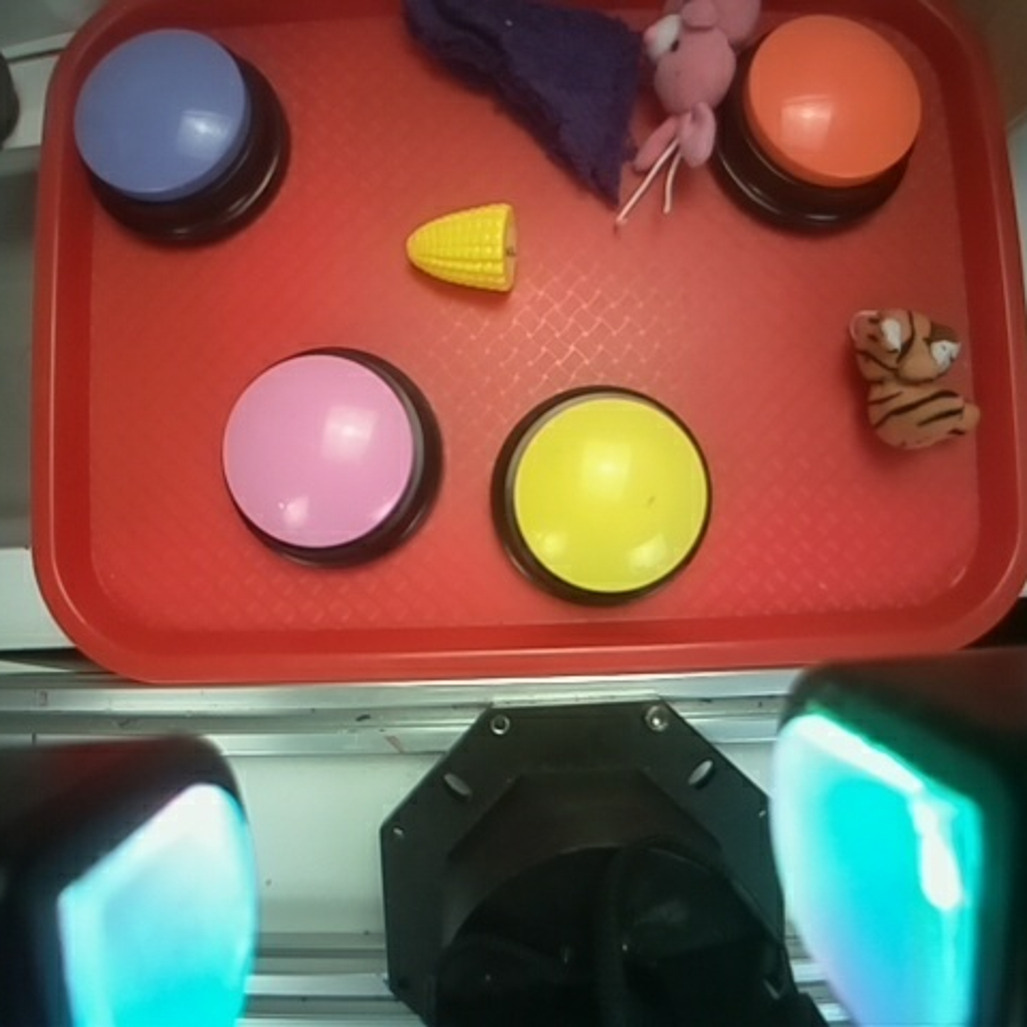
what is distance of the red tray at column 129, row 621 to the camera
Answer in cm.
28.1 centimeters.
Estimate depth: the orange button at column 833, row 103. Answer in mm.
257 millimeters.
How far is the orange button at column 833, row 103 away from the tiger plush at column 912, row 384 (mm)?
111 millimeters.
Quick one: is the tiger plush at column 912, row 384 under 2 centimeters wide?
No.
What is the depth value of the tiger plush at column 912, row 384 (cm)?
25.7 centimeters.
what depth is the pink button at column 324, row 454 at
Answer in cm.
25.2 centimeters.
